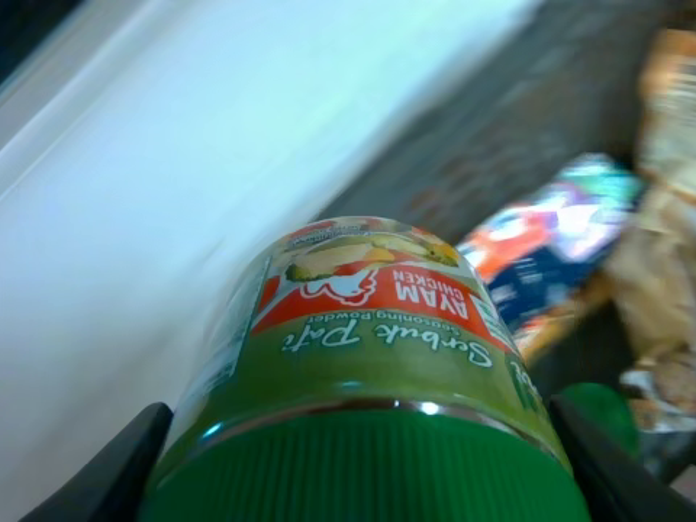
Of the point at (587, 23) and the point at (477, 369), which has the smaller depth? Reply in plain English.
In this photo, of the point at (587, 23) and the point at (477, 369), the one closer to the camera is the point at (477, 369).
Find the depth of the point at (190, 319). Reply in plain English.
From where the picture was taken, the point at (190, 319) is about 582 mm away.
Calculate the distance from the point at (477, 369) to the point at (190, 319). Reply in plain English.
Straight-line distance, the point at (477, 369) to the point at (190, 319): 553 mm.
